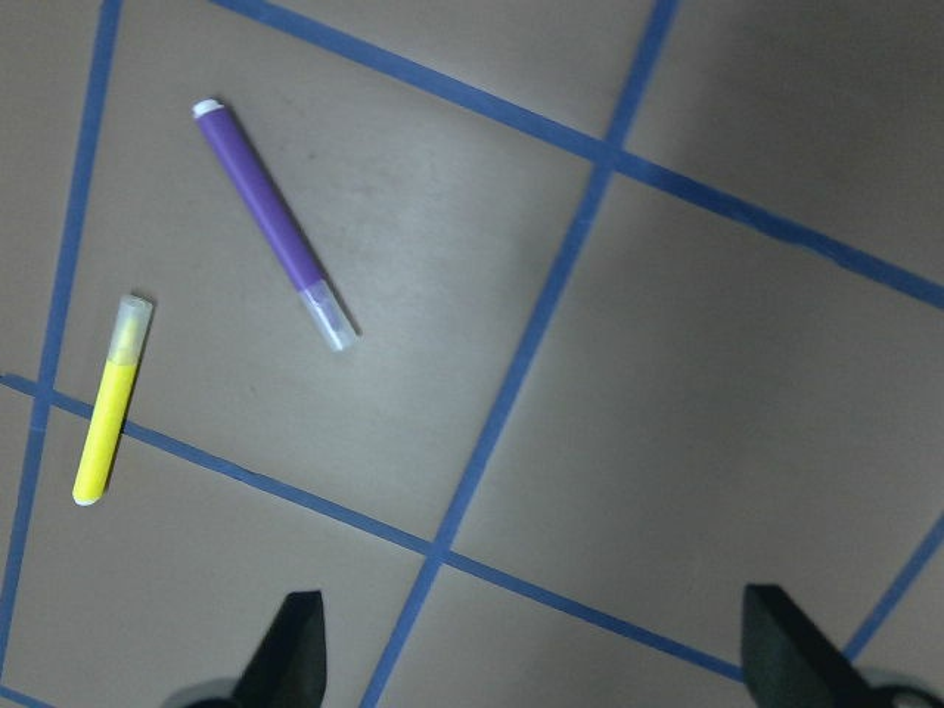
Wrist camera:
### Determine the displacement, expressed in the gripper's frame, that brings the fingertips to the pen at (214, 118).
13.6 centimetres to the left, 15.0 centimetres up and 17.7 centimetres forward

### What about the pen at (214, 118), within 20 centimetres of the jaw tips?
nope

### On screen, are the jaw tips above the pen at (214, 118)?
nope

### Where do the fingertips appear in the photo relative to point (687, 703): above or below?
above

